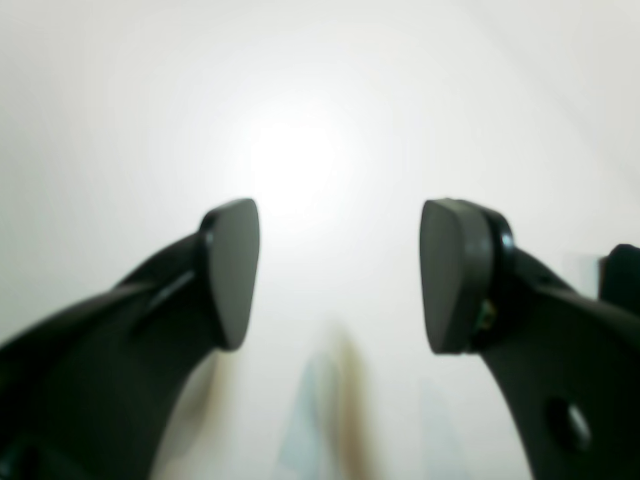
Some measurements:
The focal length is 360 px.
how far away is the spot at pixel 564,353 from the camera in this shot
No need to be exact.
The camera is 6 centimeters from the spot at pixel 564,353.
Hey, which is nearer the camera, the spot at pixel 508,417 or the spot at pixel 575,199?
The spot at pixel 508,417, it seems.
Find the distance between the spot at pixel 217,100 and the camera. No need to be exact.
The depth is 20 centimeters.
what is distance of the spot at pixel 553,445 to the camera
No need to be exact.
Around 6 centimeters.
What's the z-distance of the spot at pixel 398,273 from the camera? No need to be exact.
It's about 20 centimeters away.
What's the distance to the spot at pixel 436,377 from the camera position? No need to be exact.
Maybe 19 centimeters.
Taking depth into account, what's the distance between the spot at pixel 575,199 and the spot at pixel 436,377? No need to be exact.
Roughly 16 centimeters.
